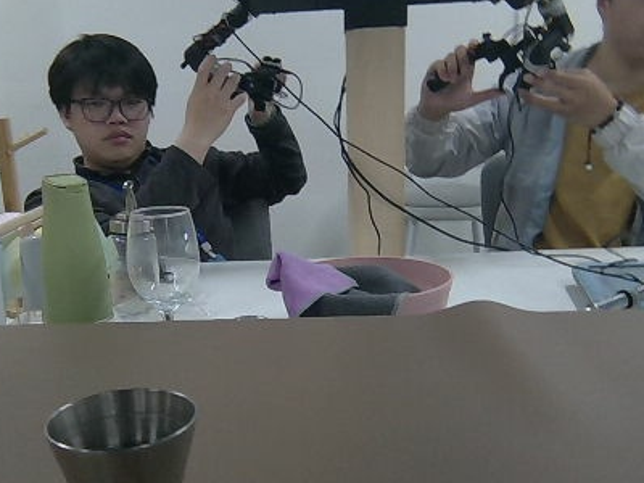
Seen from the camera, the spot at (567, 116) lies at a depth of 1.35 metres.
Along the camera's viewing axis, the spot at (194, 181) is 1.32 metres out.
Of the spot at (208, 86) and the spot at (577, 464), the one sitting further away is the spot at (208, 86).
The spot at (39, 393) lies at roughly 0.53 metres from the camera.
